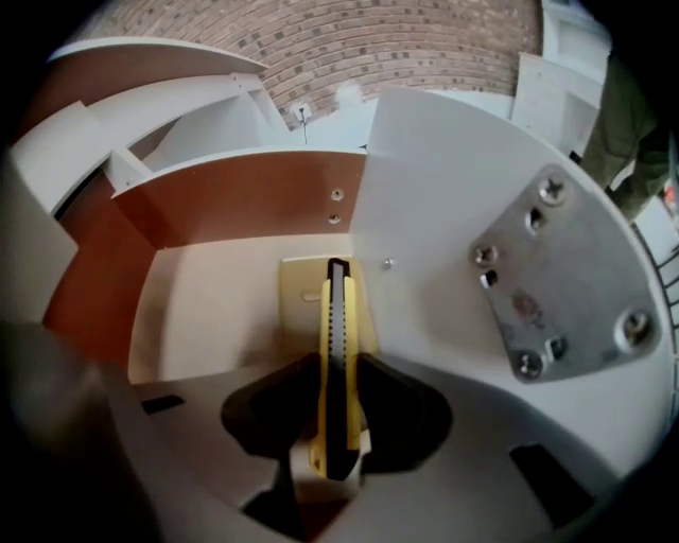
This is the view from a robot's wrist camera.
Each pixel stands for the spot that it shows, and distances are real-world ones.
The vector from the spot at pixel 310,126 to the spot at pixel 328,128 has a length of 4.6 inches.
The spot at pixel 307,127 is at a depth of 31.4 inches.
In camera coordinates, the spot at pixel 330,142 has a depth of 35.3 inches.
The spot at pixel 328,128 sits 32.5 inches from the camera.
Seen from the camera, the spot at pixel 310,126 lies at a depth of 31.4 inches.
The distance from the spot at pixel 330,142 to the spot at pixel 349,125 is 6.7 inches.
